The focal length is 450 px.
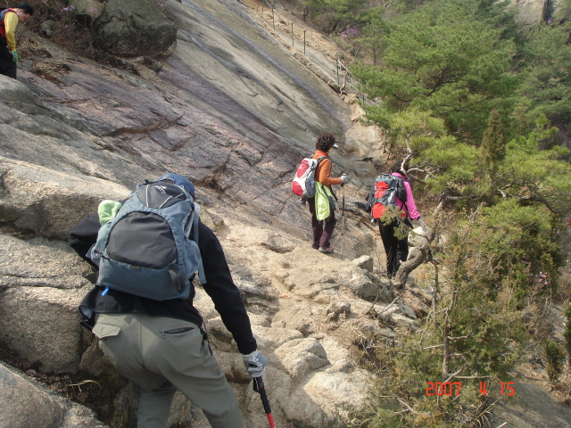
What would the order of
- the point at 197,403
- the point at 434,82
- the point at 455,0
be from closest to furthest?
the point at 197,403 → the point at 434,82 → the point at 455,0

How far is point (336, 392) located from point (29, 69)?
739cm

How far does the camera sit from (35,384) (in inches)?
94.0

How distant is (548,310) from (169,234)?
6401mm

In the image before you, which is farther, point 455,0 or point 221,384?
point 455,0

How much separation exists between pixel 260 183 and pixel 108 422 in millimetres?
6232

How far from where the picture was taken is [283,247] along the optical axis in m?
5.74

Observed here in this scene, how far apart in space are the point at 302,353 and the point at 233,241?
2346 mm

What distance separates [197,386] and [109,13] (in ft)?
30.1

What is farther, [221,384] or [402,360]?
[402,360]

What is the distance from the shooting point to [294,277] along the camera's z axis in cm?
489

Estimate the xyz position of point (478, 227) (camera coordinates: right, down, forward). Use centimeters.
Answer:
(145, 10, 339)

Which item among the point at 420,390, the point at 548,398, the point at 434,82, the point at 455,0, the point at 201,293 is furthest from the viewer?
the point at 455,0

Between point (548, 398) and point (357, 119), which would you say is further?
point (357, 119)

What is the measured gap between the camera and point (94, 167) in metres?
5.07

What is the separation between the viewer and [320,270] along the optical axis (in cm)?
509

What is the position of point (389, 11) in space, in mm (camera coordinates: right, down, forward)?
(6446, -12587, 28031)

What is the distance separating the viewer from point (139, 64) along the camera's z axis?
9.67 meters

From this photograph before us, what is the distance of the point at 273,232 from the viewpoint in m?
6.27

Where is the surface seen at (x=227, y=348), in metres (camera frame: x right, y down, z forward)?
(-0.43, 0.98, 3.29)

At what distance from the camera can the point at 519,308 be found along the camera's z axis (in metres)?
6.45

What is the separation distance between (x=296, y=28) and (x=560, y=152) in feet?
47.9

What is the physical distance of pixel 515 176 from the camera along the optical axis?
7.45m
